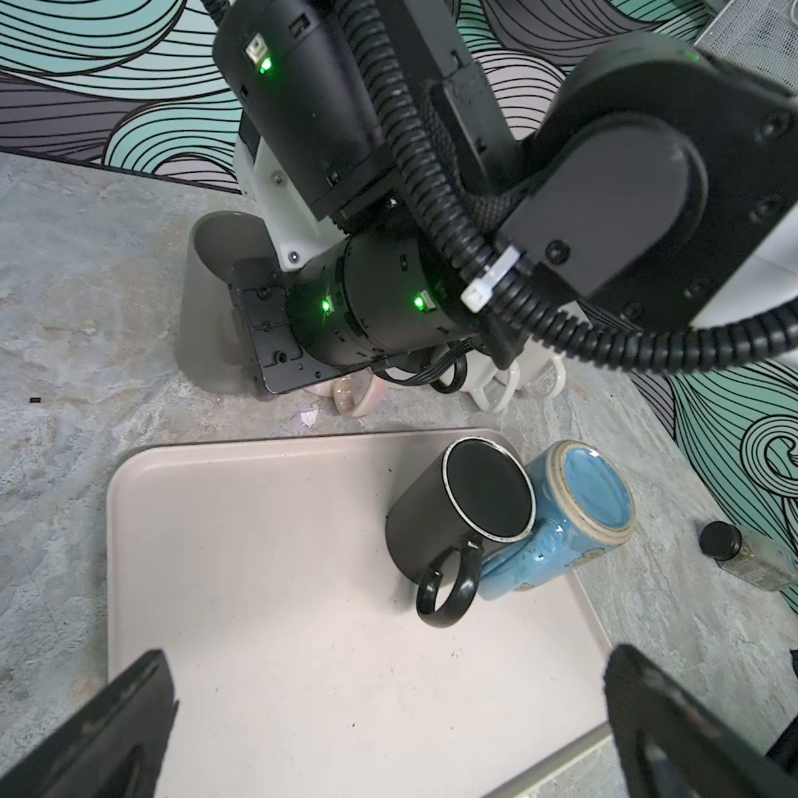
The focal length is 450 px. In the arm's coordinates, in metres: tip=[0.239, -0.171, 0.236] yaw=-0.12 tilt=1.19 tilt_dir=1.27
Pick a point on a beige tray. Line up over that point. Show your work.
Beige tray: pixel (336, 699)
Going straight down, the gripper lands at: (227, 750)
Offset right in the picture ≈ 0.064 m
Offset up in the picture ≈ 0.027 m
Picture right, in the arm's axes = (cos(yaw), sin(yaw)) = (cos(-0.12), sin(-0.12)) = (0.993, -0.120)
Picture up, in the arm's axes = (-sin(yaw), cos(yaw)) = (0.120, 0.993)
Move = offset right × picture right + offset up × picture up = 0.064 × (0.993, -0.120) + 0.027 × (0.120, 0.993) = (0.067, 0.019) m
Goal = tip + move = (0.239, -0.171) + (0.067, 0.019) = (0.306, -0.152) m
Length of the move = √(0.067² + 0.019²) = 0.070 m
Lined up before moving (within 0.02 m)? 0.070 ≥ 0.02, so no
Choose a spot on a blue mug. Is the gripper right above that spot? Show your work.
Blue mug: pixel (584, 519)
Going straight down, the gripper lands at: (227, 750)
Offset right in the picture ≈ 0.207 m
Offset up in the picture ≈ 0.124 m
Picture right, in the arm's axes = (cos(yaw), sin(yaw)) = (cos(-0.12), sin(-0.12)) = (0.993, -0.120)
Picture up, in the arm's axes = (-sin(yaw), cos(yaw)) = (0.120, 0.993)
Move = offset right × picture right + offset up × picture up = 0.207 × (0.993, -0.120) + 0.124 × (0.120, 0.993) = (0.220, 0.098) m
Goal = tip + move = (0.239, -0.171) + (0.220, 0.098) = (0.459, -0.073) m
Length of the move = √(0.220² + 0.098²) = 0.241 m
Lined up (within 0.02 m)? 0.241 ≥ 0.02, so no
